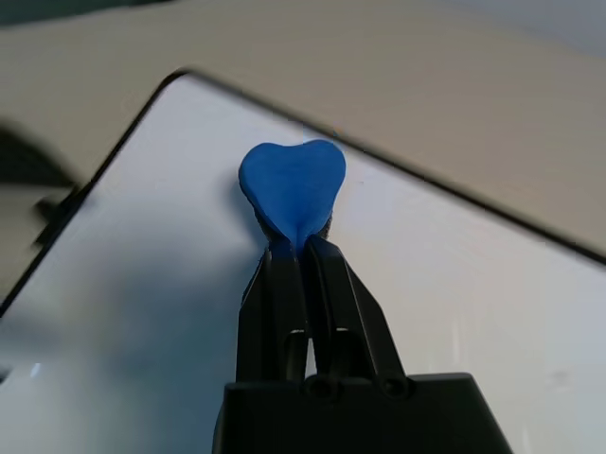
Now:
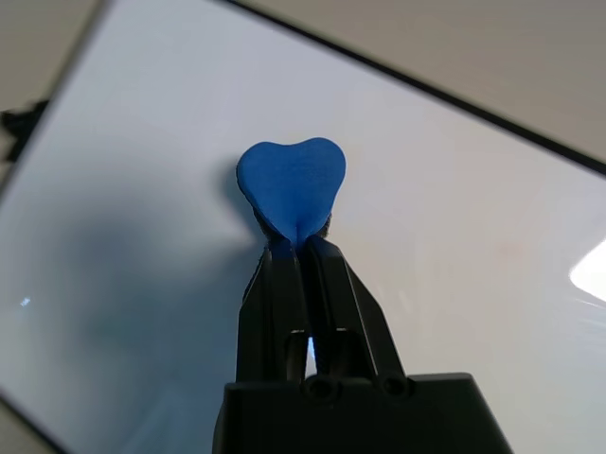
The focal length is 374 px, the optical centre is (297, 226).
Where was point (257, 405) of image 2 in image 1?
on the gripper
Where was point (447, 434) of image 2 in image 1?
on the gripper
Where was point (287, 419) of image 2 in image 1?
on the gripper
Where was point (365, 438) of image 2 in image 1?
on the gripper
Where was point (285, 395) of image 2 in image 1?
on the gripper
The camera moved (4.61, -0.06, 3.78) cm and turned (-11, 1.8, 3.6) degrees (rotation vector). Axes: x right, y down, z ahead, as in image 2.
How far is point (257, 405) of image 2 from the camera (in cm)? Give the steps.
Match in image 1: it moves with the camera, so can't triangulate
Depth ≈ 6.3 cm
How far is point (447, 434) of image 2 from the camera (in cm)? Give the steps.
Match in image 1: it moves with the camera, so can't triangulate
Depth ≈ 6.0 cm
